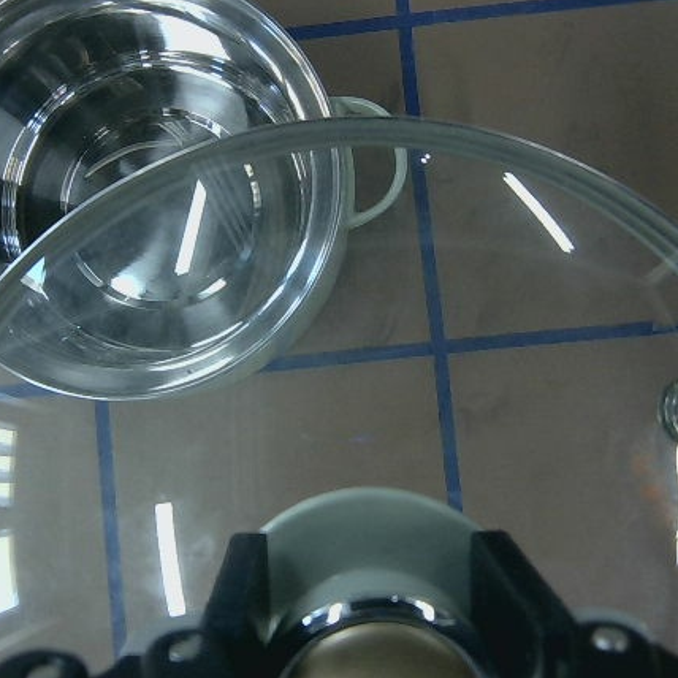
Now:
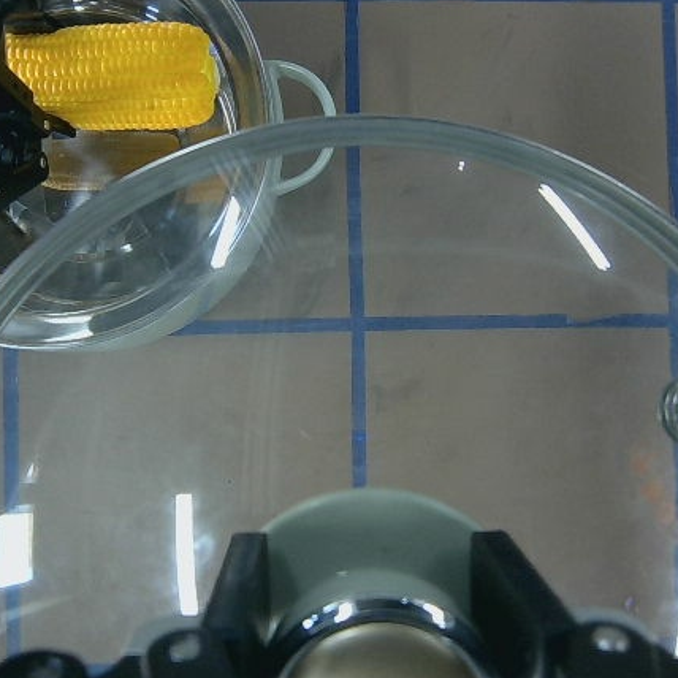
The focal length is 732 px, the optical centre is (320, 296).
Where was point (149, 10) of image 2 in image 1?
[215, 61]
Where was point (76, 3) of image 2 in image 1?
[144, 60]
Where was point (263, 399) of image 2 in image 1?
[352, 431]
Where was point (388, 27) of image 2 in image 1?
[444, 50]
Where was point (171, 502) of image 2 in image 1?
hidden
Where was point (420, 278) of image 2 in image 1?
[500, 296]
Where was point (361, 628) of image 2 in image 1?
moved
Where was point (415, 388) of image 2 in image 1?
[506, 409]
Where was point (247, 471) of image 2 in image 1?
hidden
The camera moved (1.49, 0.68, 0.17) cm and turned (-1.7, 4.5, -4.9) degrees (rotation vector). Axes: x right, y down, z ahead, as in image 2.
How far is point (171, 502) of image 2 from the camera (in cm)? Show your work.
Match in image 1: hidden, so can't triangulate
Estimated depth ≈ 47.5 cm
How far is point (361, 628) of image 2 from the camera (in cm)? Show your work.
Match in image 1: it moved, so can't triangulate
Estimated depth ≈ 12.8 cm
